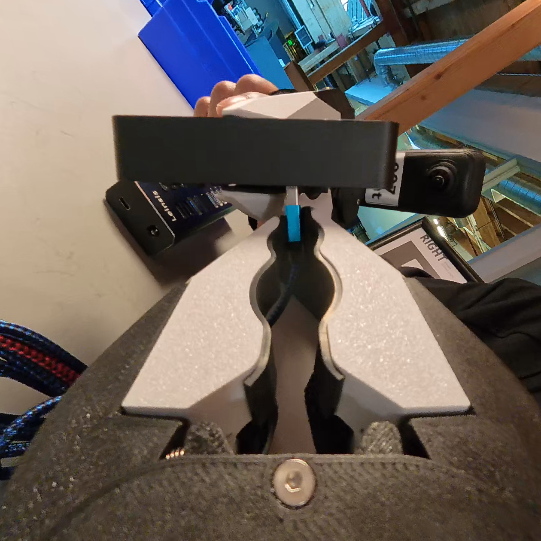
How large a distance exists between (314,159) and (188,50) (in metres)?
0.44

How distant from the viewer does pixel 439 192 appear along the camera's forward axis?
224 mm

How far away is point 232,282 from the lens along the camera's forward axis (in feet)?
0.32

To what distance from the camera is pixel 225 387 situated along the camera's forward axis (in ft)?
0.23

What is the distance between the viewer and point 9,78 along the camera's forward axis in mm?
205

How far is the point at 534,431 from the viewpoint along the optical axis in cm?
5.9

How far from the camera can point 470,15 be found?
379.2 cm

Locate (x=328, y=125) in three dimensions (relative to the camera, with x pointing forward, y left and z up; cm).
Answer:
(11.3, -2.0, 5.0)

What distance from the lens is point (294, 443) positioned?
267 millimetres

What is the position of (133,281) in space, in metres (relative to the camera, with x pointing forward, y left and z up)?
(0.207, 0.078, -0.005)

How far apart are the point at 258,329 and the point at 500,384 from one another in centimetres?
5.1

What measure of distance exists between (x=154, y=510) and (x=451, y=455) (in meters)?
0.05

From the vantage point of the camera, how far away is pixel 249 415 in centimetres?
7.9

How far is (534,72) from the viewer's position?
3505mm

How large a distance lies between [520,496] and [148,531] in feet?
0.18

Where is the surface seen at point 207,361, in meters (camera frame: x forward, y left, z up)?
(0.076, 0.013, -0.019)
